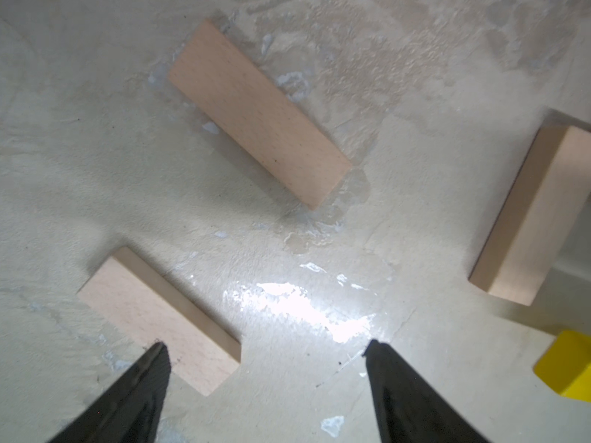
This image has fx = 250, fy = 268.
The wooden bar at (215, 74) lies to the gripper's left.
Along where the gripper points, the separation between its tips and the wooden bar at (215, 74) is 6 centimeters.
On the wrist cam picture, the wooden bar at (215, 74) is away from where the fingers aim, vertically, by 9 centimeters up.
